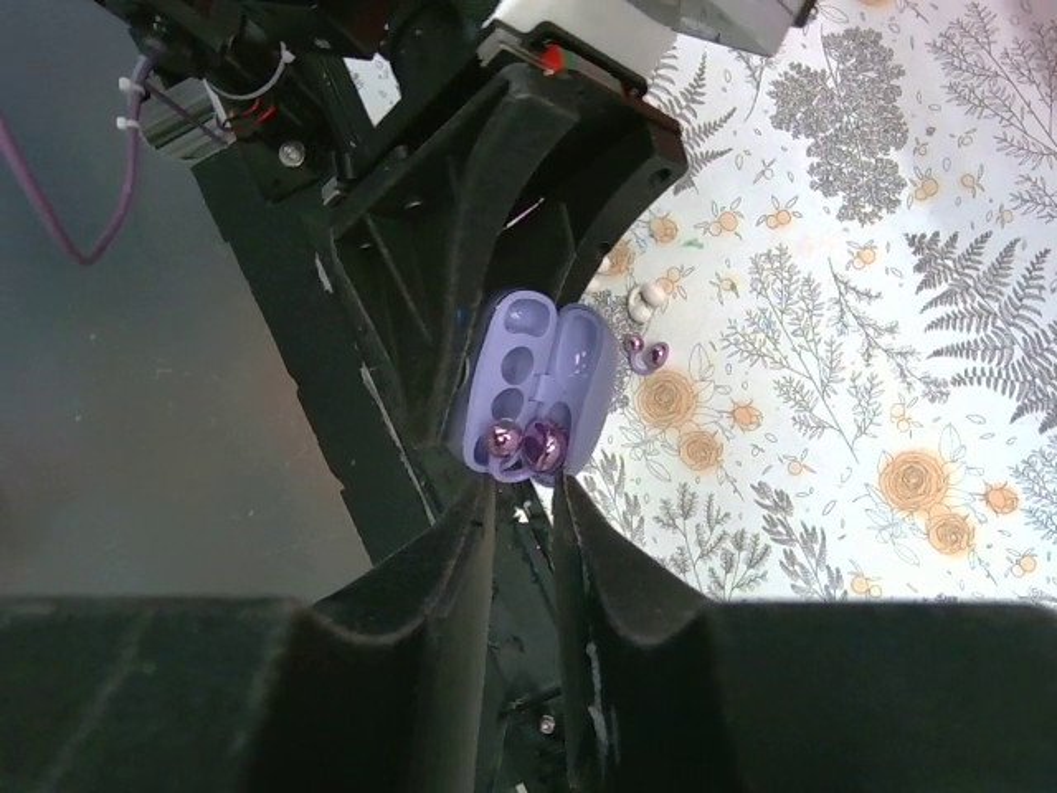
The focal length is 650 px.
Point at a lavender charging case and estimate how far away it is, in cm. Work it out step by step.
Position in the image: (540, 359)
Edge pixels: (469, 371), (607, 410)
Apparent span = √((607 − 469)² + (410 − 371)²) = 143 px
Real span ≈ 4.7 cm
Depth = focal length × real span ÷ apparent span = 650 × 4.7 ÷ 143 = 21.4 cm
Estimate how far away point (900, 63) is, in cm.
42.8
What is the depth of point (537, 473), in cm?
22.1
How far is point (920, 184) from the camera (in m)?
0.427
